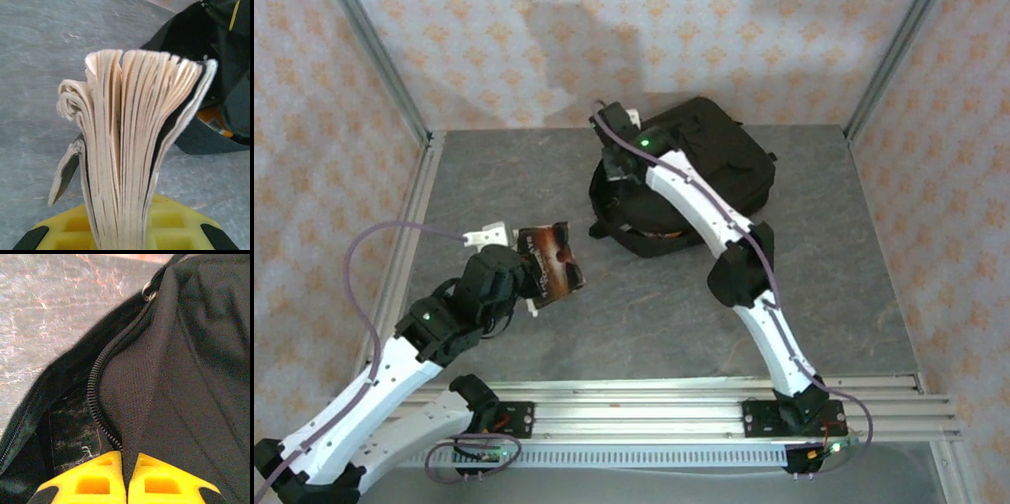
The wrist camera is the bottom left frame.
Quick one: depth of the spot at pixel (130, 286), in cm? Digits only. 31.9
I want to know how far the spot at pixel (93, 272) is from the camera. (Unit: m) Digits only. 0.323
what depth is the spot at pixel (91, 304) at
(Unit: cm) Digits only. 30.9
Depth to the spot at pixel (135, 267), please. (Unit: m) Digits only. 0.329
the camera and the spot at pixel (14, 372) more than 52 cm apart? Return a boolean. false
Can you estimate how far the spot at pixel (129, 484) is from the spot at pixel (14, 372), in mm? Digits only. 258
